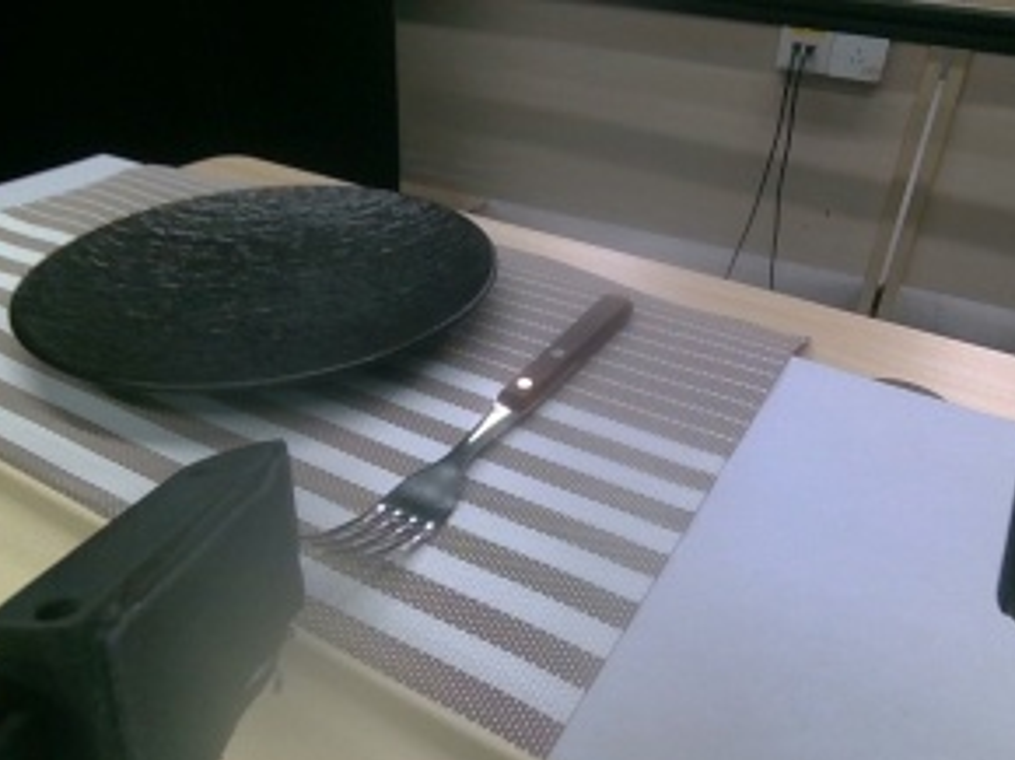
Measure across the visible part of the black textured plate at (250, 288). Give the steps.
Physical size ≈ 19.9 cm
Edge pixels: (10, 310), (491, 266)
Apparent size = √((491 - 10)² + (310 - 266)²) = 483 px
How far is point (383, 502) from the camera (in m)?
0.255
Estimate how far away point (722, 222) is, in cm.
143.4
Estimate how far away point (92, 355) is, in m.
0.291
